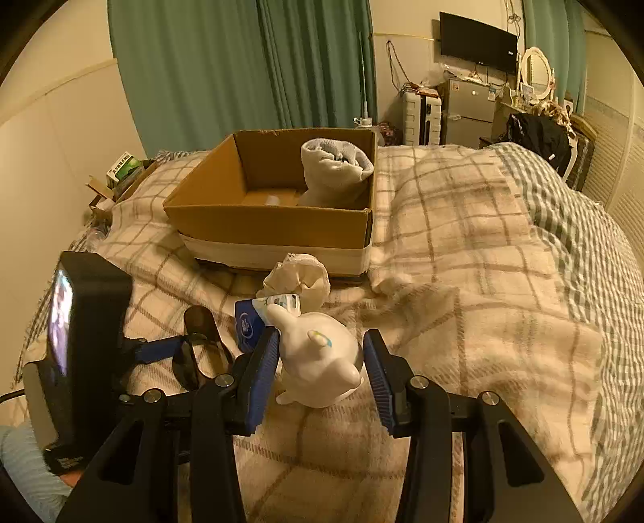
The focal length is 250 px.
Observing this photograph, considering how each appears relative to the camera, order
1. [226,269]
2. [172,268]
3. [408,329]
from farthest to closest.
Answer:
1. [226,269]
2. [172,268]
3. [408,329]

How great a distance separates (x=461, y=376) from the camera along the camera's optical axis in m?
0.104

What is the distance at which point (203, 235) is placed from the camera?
0.788 ft

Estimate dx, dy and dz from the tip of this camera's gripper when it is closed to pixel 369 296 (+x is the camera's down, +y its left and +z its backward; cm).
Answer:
(-0.9, -4.9, -12.6)

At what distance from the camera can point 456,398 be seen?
6.7 centimetres

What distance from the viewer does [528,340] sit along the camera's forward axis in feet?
0.341

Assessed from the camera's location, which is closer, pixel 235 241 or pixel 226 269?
pixel 235 241

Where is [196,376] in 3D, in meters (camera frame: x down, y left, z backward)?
(0.093, 0.109, -0.182)

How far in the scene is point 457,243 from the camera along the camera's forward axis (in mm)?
246

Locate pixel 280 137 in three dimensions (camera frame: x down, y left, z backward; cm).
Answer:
(-19.5, 6.0, -32.4)

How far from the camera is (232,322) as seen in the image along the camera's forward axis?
26.3 cm

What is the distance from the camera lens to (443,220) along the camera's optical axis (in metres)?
0.274

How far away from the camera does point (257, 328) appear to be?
221 millimetres

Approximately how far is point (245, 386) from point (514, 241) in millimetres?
279

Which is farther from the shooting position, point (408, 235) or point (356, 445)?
point (408, 235)

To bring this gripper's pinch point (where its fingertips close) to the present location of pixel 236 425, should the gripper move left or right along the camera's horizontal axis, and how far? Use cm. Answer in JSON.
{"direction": "left", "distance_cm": 2.6}

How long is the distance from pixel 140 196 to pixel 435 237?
1.518 ft

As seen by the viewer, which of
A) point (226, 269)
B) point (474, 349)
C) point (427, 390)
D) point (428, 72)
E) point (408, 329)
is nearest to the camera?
point (427, 390)

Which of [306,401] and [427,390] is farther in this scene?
[306,401]

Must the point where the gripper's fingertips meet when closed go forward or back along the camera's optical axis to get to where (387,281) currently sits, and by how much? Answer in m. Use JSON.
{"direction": "forward", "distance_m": 0.093}

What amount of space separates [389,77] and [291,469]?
93.01 inches

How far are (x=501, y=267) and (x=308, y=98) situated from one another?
91.79 inches

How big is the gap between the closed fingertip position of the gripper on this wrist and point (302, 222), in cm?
11.2

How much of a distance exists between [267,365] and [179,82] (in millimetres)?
1377

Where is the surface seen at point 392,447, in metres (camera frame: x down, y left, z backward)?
(0.094, -0.037, -0.103)

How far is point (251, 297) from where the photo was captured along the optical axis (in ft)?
0.941

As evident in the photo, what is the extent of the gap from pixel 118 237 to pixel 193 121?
107.6cm
